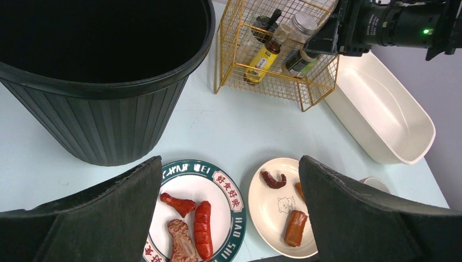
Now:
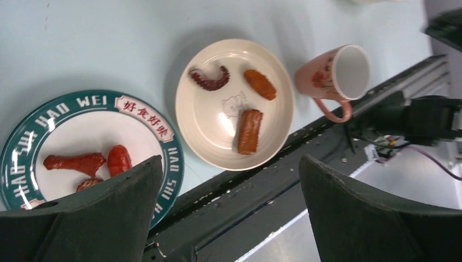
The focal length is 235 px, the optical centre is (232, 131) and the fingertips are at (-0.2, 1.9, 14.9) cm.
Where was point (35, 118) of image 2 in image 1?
[169, 166]
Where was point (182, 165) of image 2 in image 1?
[243, 233]
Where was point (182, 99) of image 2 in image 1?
[253, 187]
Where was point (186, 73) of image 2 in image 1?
[259, 171]
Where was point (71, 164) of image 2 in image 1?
[175, 202]
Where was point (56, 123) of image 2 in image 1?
[177, 175]
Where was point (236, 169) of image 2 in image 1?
[283, 253]
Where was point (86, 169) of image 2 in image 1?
[182, 209]
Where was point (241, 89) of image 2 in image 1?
[292, 194]
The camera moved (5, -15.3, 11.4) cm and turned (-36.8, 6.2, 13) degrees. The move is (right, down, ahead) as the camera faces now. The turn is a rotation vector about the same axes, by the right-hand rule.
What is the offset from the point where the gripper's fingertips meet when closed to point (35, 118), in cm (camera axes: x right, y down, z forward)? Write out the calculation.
Same point in image 1: (169, 166)
Lens distortion: small
Without the rotation = (169, 166) rotated by (36.8, -6.2, -13) degrees = (124, 24)
Disparity in y = 24 - 118 = -94 px
Pixels from centre = 24 - 131 = -107 px
Depth = (focal length × move down - pixels from centre × move ahead) / disparity = (235 × (-15.3) - (-107) × 11.4) / (-94) = (-3595.5 - (-1219.8)) / (-94) = -2375.7 / (-94) = 25.3 cm
Right of the camera ≈ -21.5 cm
Down from the camera ≈ -1.4 cm
From the fingertips = (right, down, depth) - fingertips = (-21.5, -1.4, 25.3) - (-0.2, 1.9, 14.9) = (-21.3, -3.3, 10.4) cm
Is that point where the fingertips would close? no
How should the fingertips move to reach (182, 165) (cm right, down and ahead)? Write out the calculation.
Same point in image 1: (243, 233)
Lens distortion: small
Without the rotation = (243, 233) rotated by (36.8, -6.2, -13) degrees = (221, 74)
Disparity in y = 74 - 165 = -91 px
Pixels from centre = 74 - 131 = -57 px
Depth = (focal length × move down - pixels from centre × move ahead) / disparity = (235 × (-15.3) - (-57) × 11.4) / (-91) = (-3595.5 - (-649.8)) / (-91) = -2945.7 / (-91) = 32.4 cm
Right of the camera = (x - centre x) × depth / focal length = (182 - 232) × 32.4 / 235 = -6.9 cm
Down from the camera = (y - centre y) × depth / focal length = (165 - 131) × 32.4 / 235 = 4.7 cm
From the fingertips = (right, down, depth) - fingertips = (-6.9, 4.7, 32.4) - (-0.2, 1.9, 14.9) = (-6.7, 2.8, 17.5) cm
Is that point where the fingertips would close? no
